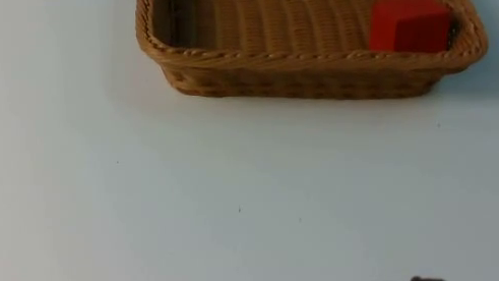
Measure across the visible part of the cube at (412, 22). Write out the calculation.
Real size ≈ 6.9 cm
Endpoints: (371, 22), (452, 22)
Size in the image = 452 - 371 = 81 px
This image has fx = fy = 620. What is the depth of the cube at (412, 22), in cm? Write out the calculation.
Distance = focal length × real size / size in the image = 620 × 6.9 / 81 = 52.8 cm
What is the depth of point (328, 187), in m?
0.504
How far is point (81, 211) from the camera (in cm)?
48.1
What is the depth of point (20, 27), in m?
0.629
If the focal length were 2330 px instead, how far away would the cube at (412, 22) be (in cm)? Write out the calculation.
Distance = focal length × real size / size in the image = 2330 × 6.9 / 81 = 198.5 cm
